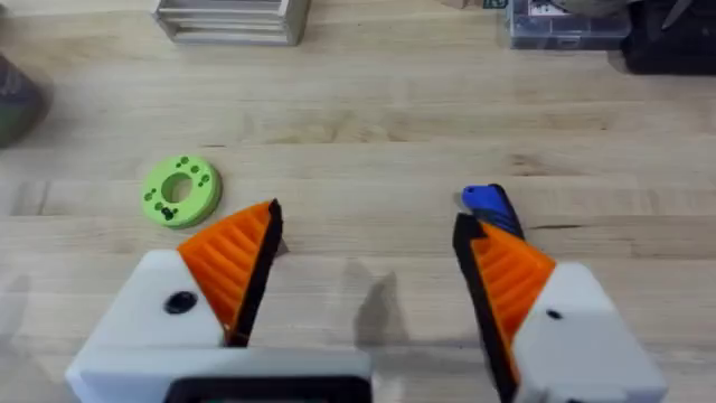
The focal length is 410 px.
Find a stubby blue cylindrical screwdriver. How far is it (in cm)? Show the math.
Location: (490, 206)
Endpoints: (462, 190), (516, 214)
Span in the image = √((516 - 462)² + (214 - 190)²) = 59 px
True span ≈ 5.8 cm
Depth = focal length × true span / span in the image = 410 × 5.8 / 59 = 40.3 cm
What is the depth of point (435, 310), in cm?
41.1
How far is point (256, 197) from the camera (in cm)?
47.6
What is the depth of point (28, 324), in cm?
45.2
